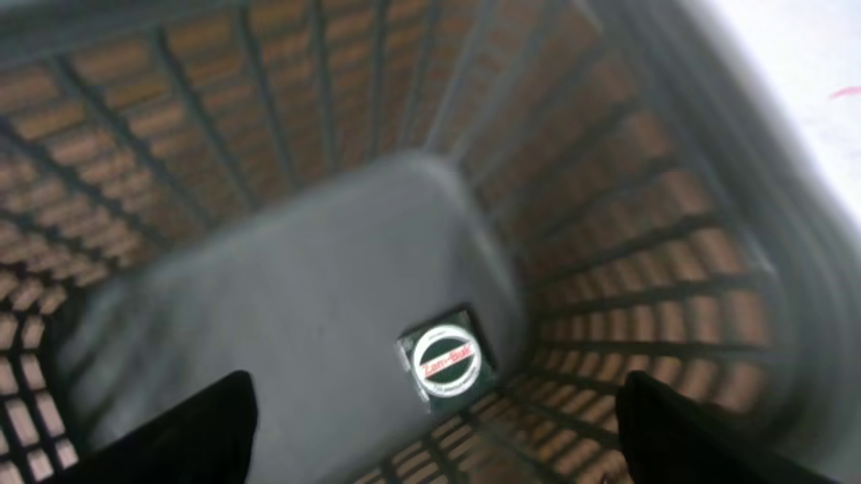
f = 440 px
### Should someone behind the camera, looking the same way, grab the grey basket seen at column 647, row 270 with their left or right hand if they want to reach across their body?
left

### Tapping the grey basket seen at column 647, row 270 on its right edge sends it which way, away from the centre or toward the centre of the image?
toward the centre

